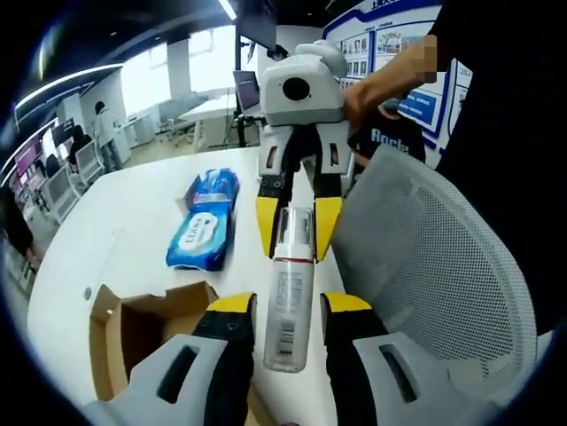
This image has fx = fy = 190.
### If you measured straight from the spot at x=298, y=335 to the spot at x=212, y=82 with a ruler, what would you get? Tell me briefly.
Roughly 200.6 inches in a straight line.

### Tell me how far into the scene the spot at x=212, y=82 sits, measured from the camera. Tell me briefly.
Approximately 139.0 inches.

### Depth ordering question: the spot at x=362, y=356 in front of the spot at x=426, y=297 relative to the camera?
Yes.

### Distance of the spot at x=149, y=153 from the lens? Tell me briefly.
111.1 inches or so.

